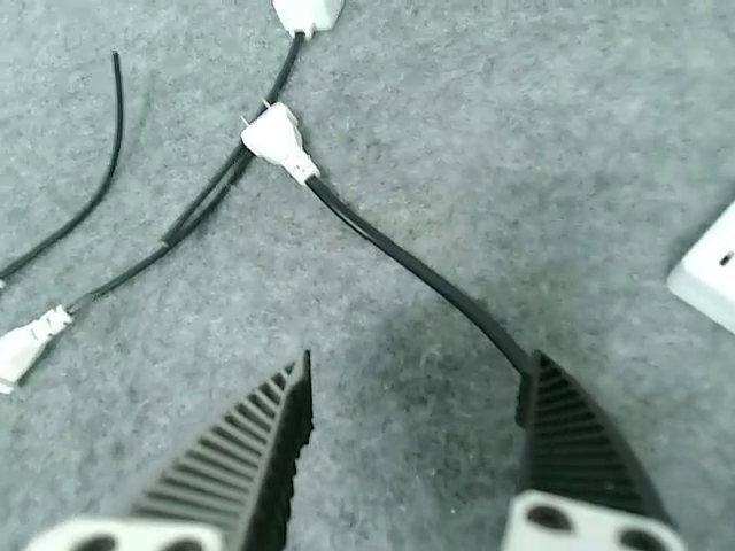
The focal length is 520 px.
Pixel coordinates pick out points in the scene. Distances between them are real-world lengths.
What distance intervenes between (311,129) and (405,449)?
0.124 m

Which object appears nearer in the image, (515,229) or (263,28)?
(515,229)

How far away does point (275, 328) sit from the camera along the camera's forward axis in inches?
6.91

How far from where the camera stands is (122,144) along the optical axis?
0.224 meters

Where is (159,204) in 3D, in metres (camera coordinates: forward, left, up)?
(0.207, 0.082, 0.029)

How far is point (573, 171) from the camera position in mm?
171

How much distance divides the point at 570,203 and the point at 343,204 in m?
0.075

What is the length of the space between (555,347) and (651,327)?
27 mm

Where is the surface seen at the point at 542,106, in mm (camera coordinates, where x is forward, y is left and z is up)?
(182, -62, 60)

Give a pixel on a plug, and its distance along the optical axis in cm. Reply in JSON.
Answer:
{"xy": [275, 136], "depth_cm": 19.1}

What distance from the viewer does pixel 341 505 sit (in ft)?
0.496

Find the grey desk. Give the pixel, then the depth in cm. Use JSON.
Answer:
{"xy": [551, 149], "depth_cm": 17.6}

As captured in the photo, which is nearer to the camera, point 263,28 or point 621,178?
point 621,178

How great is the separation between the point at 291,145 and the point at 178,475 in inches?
5.13

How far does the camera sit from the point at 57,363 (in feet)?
0.622

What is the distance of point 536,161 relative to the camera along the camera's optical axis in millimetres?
176

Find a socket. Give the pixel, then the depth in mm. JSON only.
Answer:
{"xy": [708, 270], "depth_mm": 138}

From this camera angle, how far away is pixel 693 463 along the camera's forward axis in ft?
0.450

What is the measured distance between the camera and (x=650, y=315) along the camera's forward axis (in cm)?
15.1

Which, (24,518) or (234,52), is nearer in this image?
(24,518)
